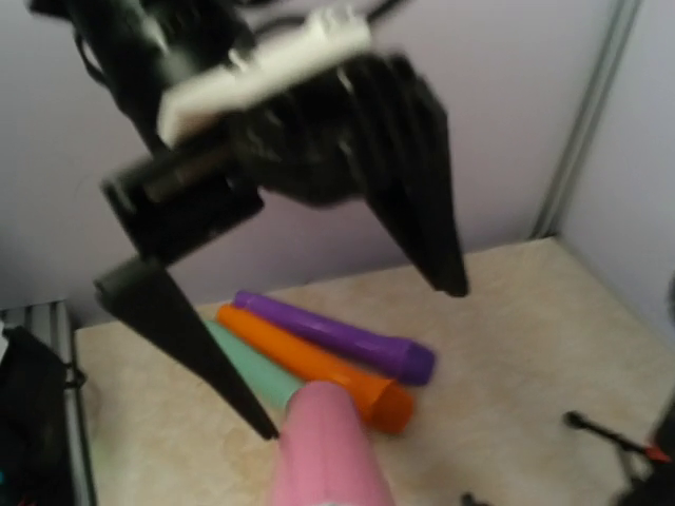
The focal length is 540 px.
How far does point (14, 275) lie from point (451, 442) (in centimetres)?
50.3

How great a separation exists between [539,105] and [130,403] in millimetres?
643

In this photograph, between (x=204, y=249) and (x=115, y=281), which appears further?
(x=204, y=249)

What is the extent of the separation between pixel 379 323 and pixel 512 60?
37.3 centimetres

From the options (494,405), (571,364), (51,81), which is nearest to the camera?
(51,81)

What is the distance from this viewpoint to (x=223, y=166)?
0.18 meters

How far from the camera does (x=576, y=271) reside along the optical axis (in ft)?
2.49

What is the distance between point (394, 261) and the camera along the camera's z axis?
30.08 inches

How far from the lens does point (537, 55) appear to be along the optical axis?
0.66m

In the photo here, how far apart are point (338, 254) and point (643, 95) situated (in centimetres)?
47.8

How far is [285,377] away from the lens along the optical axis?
505mm

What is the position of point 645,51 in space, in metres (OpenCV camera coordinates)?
(0.429, -0.277, 0.648)

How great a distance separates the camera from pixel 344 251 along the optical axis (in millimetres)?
709

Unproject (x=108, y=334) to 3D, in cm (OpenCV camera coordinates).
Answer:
(-24.7, 9.0, 56.4)

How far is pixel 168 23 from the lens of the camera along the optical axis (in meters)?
0.17

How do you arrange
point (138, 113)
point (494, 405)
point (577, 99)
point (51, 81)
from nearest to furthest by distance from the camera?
point (138, 113)
point (51, 81)
point (494, 405)
point (577, 99)

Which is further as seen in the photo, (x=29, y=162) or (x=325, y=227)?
(x=325, y=227)

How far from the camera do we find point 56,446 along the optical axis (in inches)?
16.34

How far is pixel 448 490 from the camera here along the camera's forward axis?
0.47 meters

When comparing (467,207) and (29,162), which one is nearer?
(29,162)

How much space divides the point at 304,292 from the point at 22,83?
390mm

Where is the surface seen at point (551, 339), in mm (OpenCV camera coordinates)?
(272, 108, 638)

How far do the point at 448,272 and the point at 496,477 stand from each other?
0.36m
